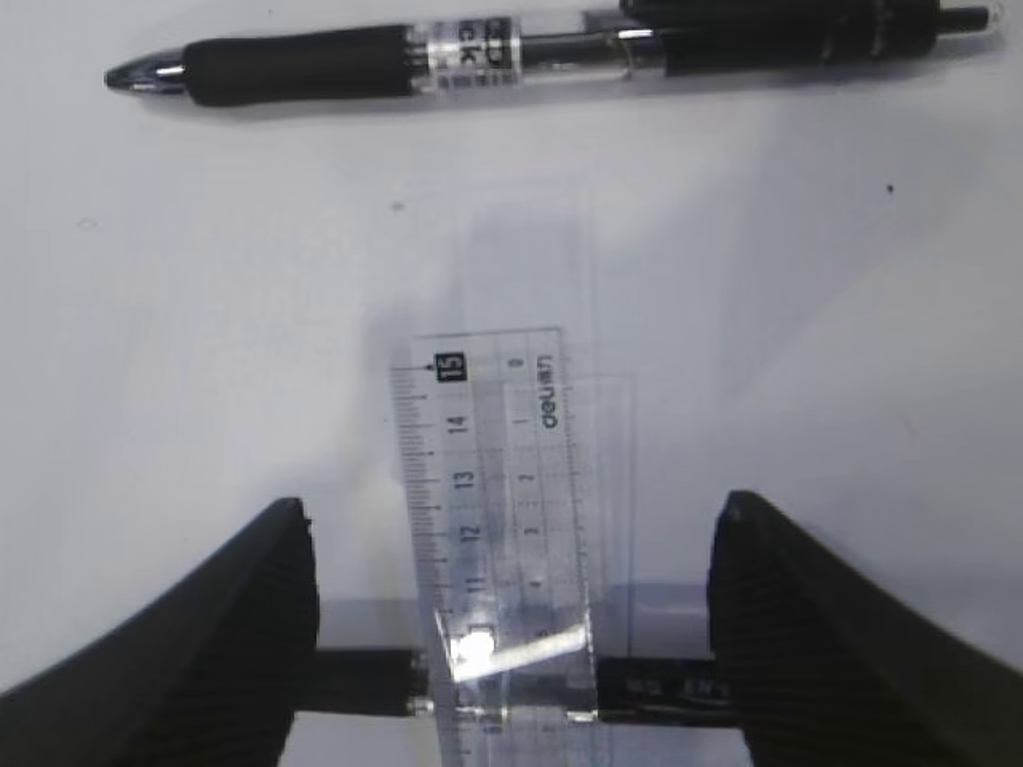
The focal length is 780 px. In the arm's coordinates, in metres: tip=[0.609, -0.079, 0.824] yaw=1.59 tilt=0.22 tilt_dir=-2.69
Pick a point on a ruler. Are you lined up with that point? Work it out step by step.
Ruler: pixel (488, 446)
Going straight down, the gripper lands at: (511, 491)
Offset right in the image ≈ -0.004 m
Offset up in the image ≈ 0.008 m
Image right, in the arm's axes = (cos(yaw), sin(yaw)) = (cos(1.59), sin(1.59)) = (-0.019, 1.000)
Image up, in the arm's axes = (-sin(yaw), cos(yaw)) = (-1.000, -0.019)
Move = offset right × image right + offset up × image up = -0.004 × (-0.019, 1.000) + 0.008 × (-1.000, -0.019) = (-0.008, -0.004) m
Target = tip + move = (0.609, -0.079) + (-0.008, -0.004) = (0.601, -0.083) m
Distance to move = √((-0.008)² + (-0.004)²) = 0.009 m
Lined up (within 0.02 m)? 0.009 < 0.02, so yes
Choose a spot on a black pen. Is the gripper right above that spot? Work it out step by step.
Black pen: pixel (659, 39)
Going straight down, the gripper lands at: (511, 491)
Offset right in the image ≈ 0.023 m
Offset up in the image ≈ 0.073 m
Image right, in the arm's axes = (cos(yaw), sin(yaw)) = (cos(1.59), sin(1.59)) = (-0.019, 1.000)
Image up, in the arm's axes = (-sin(yaw), cos(yaw)) = (-1.000, -0.019)
Move = offset right × image right + offset up × image up = 0.023 × (-0.019, 1.000) + 0.073 × (-1.000, -0.019) = (-0.073, 0.022) m
Target = tip + move = (0.609, -0.079) + (-0.073, 0.022) = (0.536, -0.057) m
Distance to move = √((-0.073)² + 0.022²) = 0.076 m
Lined up (within 0.02 m)? 0.076 ≥ 0.02, so no
